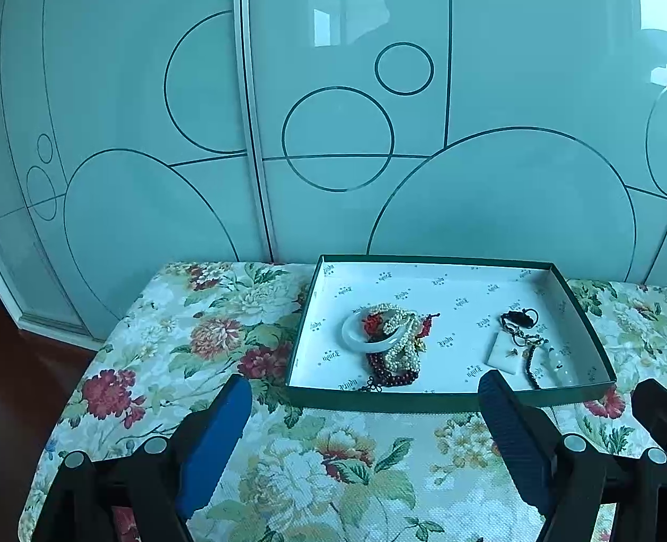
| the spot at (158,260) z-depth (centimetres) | 58 |
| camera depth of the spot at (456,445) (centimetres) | 24 |
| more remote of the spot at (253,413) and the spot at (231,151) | spot at (231,151) |
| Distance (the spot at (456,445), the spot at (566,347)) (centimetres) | 19 |
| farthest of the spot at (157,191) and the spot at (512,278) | spot at (157,191) |
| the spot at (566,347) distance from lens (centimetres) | 30 |
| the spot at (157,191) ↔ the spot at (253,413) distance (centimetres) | 41 |
